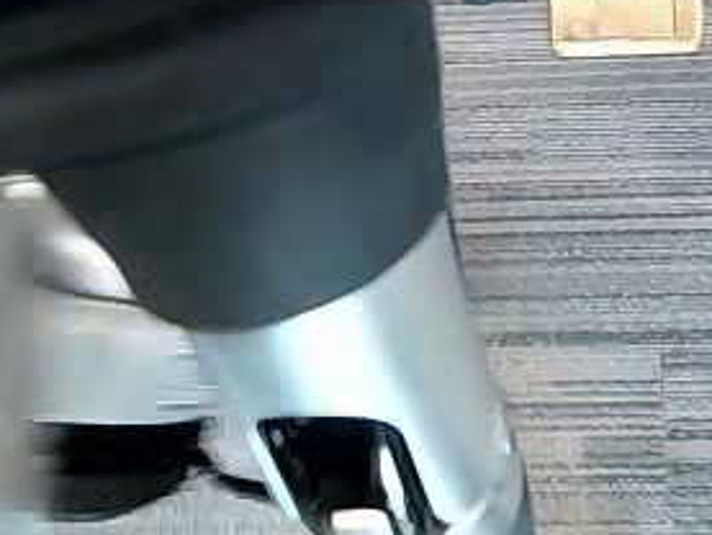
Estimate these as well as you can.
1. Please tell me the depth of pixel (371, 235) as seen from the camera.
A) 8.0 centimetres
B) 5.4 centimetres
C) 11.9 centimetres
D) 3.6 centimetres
A
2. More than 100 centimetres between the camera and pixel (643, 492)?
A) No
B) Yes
A
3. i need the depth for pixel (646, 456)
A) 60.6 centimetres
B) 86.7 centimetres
A
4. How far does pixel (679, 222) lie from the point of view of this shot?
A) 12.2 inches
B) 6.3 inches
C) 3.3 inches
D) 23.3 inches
D
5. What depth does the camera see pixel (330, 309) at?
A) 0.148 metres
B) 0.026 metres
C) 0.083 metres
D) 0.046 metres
C
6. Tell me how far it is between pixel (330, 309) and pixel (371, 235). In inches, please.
0.4 inches
